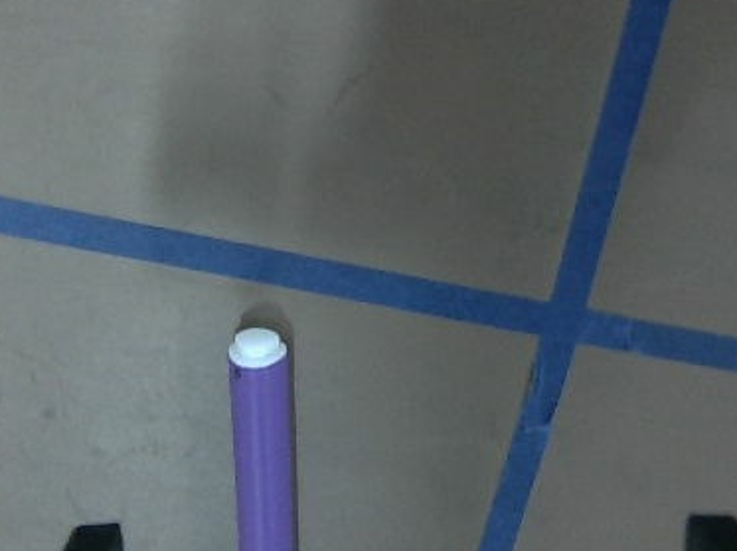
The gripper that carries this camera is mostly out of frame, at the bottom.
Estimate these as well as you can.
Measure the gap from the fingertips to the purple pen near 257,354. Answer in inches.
3.4 inches.
